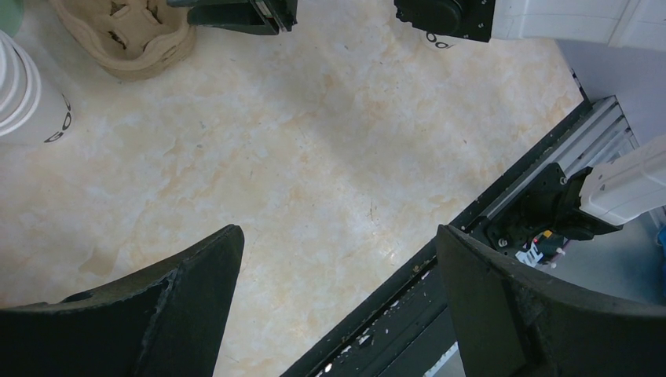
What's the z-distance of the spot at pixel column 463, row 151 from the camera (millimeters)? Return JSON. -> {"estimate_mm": 539}
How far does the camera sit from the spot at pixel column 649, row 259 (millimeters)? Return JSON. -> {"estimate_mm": 674}
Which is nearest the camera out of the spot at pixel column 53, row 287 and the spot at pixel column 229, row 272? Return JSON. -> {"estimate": "spot at pixel column 229, row 272"}
